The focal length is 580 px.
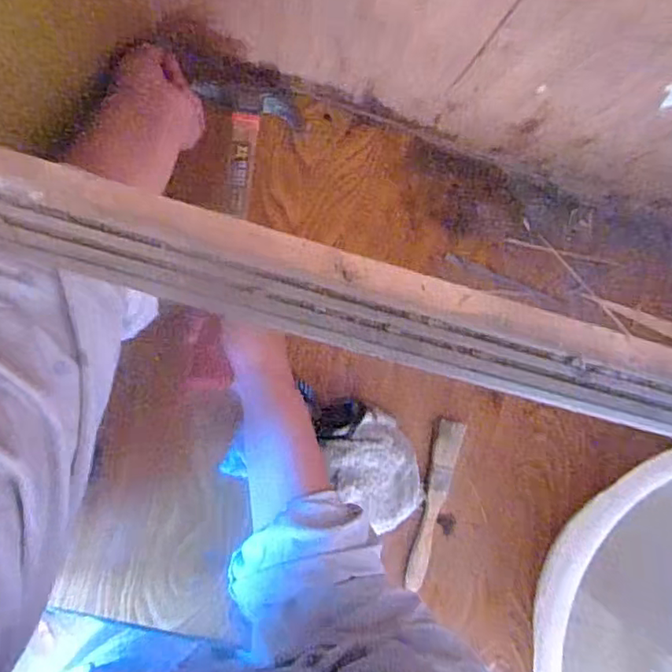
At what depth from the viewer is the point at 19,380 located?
24.6 centimetres

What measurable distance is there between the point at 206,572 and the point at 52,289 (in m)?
0.347

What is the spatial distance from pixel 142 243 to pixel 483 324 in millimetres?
147

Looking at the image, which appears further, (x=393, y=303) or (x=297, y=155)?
(x=297, y=155)

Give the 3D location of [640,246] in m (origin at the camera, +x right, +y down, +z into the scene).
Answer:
(0.327, -0.096, 0.621)

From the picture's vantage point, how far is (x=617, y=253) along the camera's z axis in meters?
0.626

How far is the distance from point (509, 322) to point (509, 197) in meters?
0.386

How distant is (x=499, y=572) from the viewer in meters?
0.584

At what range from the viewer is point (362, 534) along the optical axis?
0.444 meters

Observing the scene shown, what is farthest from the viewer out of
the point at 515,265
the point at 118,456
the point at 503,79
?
the point at 515,265

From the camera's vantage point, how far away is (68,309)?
0.295 meters

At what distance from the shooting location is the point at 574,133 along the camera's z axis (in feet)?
1.696

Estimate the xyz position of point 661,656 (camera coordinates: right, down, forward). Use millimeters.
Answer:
(348, 343, 619)

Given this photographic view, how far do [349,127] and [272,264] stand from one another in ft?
1.258

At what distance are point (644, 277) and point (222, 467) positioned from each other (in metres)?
0.489

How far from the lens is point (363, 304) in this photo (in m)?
0.244

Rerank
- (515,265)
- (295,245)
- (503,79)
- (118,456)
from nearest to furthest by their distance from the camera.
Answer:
(295,245)
(503,79)
(118,456)
(515,265)

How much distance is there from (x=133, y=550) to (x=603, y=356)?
462 mm

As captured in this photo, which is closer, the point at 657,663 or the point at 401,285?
the point at 401,285

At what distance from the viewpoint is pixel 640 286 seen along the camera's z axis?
0.633 meters

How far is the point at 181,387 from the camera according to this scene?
548 mm

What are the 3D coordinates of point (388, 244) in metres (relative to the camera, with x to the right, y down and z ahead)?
(0.054, -0.094, 0.596)

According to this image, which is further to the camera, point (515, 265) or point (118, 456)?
point (515, 265)
